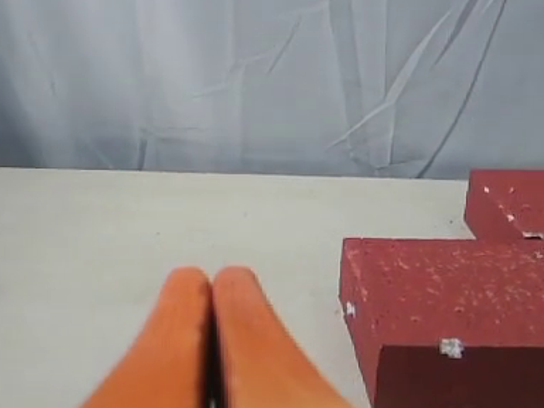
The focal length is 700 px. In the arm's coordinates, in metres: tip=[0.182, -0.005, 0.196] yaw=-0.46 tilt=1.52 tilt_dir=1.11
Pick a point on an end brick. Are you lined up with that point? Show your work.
End brick: pixel (489, 318)
Going straight down, the gripper lands: below the picture
Error right in the picture ≈ 0.174 m
Error up in the picture ≈ 0.234 m
Picture right, in the arm's axes = (cos(yaw), sin(yaw)) = (cos(-0.46), sin(-0.46)) = (0.896, -0.444)
Picture up, in the arm's axes = (-sin(yaw), cos(yaw)) = (0.444, 0.896)
Move = error right × picture right + error up × picture up = 0.174 × (0.896, -0.444) + 0.234 × (0.444, 0.896) = (0.260, 0.132) m
Target = tip + move = (0.182, -0.005) + (0.260, 0.132) = (0.442, 0.127) m
Distance to move = √(0.260² + 0.132²) = 0.292 m
Lined up (within 0.02 m)? 0.292 ≥ 0.02, so no
